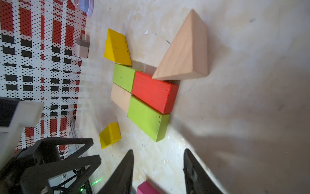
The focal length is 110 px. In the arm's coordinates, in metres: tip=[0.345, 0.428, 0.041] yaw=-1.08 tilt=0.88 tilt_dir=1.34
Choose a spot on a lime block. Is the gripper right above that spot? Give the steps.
Lime block: at (147, 122)
Spot straight below the gripper: (175, 147)
Gap right in the picture ≈ -0.028 m
Gap up in the picture ≈ 0.023 m
Picture right, in the arm's axes = (cos(yaw), sin(yaw)) = (cos(-1.08), sin(-1.08)) = (0.471, -0.882)
Picture up, in the arm's axes = (-sin(yaw), cos(yaw)) = (0.882, 0.471)
Move = gap right × picture right + gap up × picture up = -0.028 × (0.471, -0.882) + 0.023 × (0.882, 0.471) = (0.007, 0.036) m
Goal = tip + move = (0.345, 0.428) + (0.007, 0.036) = (0.352, 0.464) m
Length of the move = √(0.007² + 0.036²) = 0.037 m
Lined up (within 0.02 m)? 0.037 ≥ 0.02, so no
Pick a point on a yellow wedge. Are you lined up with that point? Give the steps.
Yellow wedge: at (117, 48)
Spot straight below the gripper: (175, 147)
Gap right in the picture ≈ -0.085 m
Gap up in the picture ≈ 0.121 m
Picture right, in the arm's axes = (cos(yaw), sin(yaw)) = (cos(-1.08), sin(-1.08)) = (0.471, -0.882)
Picture up, in the arm's axes = (-sin(yaw), cos(yaw)) = (0.882, 0.471)
Move = gap right × picture right + gap up × picture up = -0.085 × (0.471, -0.882) + 0.121 × (0.882, 0.471) = (0.067, 0.132) m
Goal = tip + move = (0.345, 0.428) + (0.067, 0.132) = (0.412, 0.560) m
Length of the move = √(0.067² + 0.132²) = 0.148 m
Lined up (within 0.02 m)? 0.148 ≥ 0.02, so no
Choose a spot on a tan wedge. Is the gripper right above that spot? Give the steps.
Tan wedge: at (184, 55)
Spot straight below the gripper: (175, 147)
Gap right in the picture ≈ 0.030 m
Gap up in the picture ≈ 0.076 m
Picture right, in the arm's axes = (cos(yaw), sin(yaw)) = (cos(-1.08), sin(-1.08)) = (0.471, -0.882)
Picture up, in the arm's axes = (-sin(yaw), cos(yaw)) = (0.882, 0.471)
Move = gap right × picture right + gap up × picture up = 0.030 × (0.471, -0.882) + 0.076 × (0.882, 0.471) = (0.081, 0.009) m
Goal = tip + move = (0.345, 0.428) + (0.081, 0.009) = (0.426, 0.437) m
Length of the move = √(0.081² + 0.009²) = 0.081 m
Lined up (within 0.02 m)? 0.081 ≥ 0.02, so no
